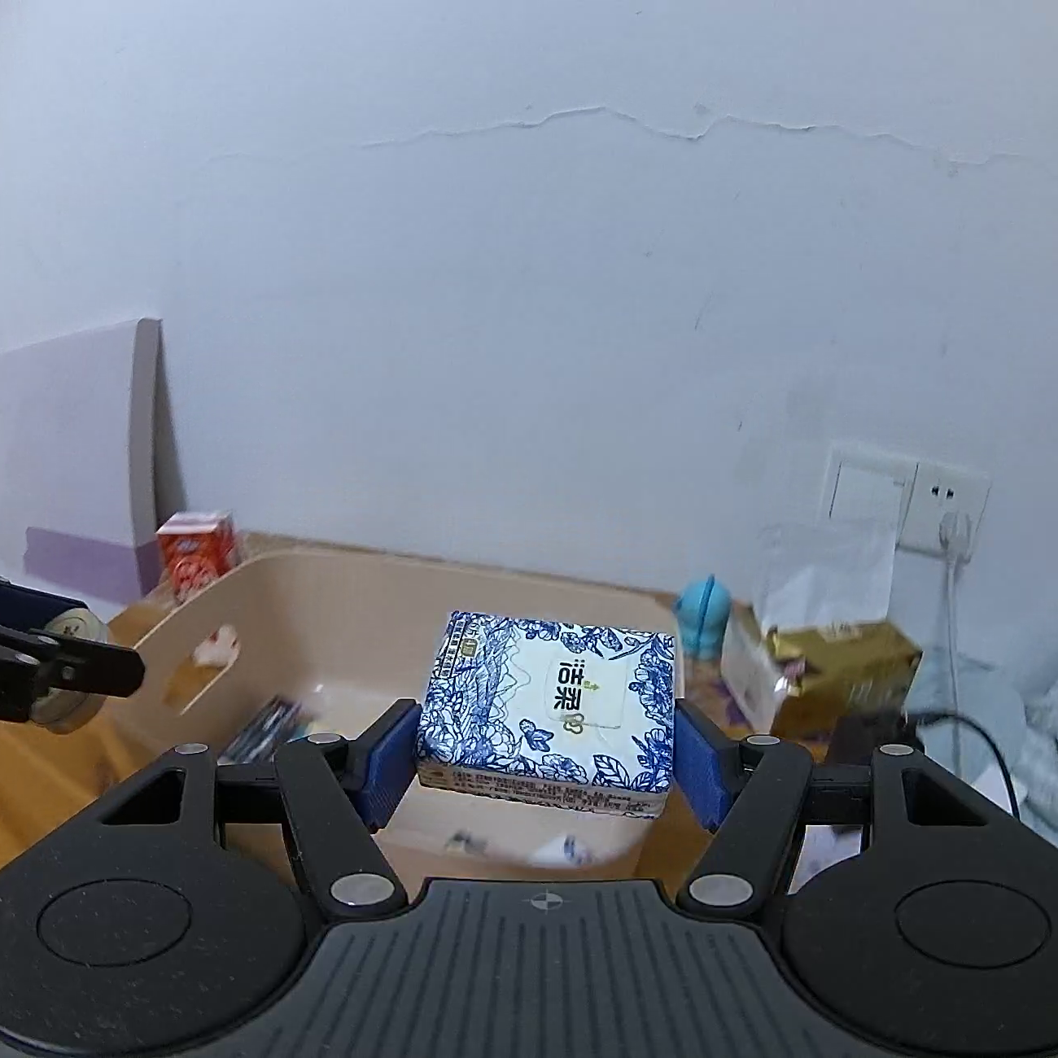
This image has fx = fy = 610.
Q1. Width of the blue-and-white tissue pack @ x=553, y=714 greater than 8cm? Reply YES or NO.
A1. NO

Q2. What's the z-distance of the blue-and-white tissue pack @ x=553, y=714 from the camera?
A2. 12.3cm

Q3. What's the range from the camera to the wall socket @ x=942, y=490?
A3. 46.7cm

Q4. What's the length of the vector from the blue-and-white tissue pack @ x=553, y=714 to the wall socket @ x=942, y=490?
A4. 51.0cm

